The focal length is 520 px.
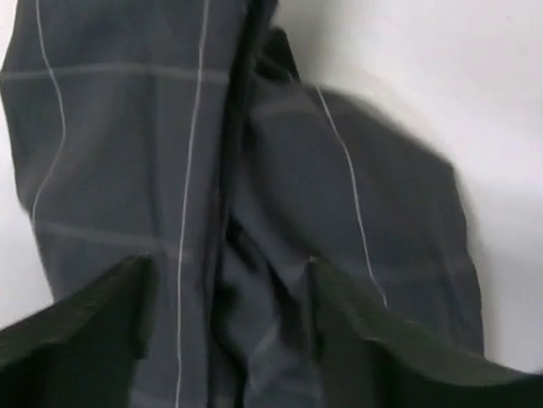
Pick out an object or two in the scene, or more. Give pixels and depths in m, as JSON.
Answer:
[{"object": "cloth", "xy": [144, 126], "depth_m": 0.252}]

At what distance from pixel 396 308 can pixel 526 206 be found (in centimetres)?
8.3

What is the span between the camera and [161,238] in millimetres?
259

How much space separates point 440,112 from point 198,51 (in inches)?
5.05

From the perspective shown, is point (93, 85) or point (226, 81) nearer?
point (226, 81)

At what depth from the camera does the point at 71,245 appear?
276 millimetres

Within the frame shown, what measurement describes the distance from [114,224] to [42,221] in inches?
1.91

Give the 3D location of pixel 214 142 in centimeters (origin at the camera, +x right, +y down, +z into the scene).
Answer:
(-2.7, -2.9, 24.1)

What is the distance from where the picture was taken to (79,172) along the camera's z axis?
0.882 ft

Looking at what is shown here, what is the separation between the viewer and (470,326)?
10.60 inches

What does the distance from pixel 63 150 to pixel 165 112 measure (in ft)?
0.23

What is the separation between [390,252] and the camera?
0.815ft

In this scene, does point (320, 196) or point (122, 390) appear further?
point (320, 196)

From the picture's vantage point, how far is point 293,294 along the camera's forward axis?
271mm

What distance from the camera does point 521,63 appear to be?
0.26 m

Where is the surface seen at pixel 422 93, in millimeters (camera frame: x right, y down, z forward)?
(79, -58, 274)

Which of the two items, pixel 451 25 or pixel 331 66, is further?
pixel 331 66

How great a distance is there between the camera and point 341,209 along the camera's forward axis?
253 mm
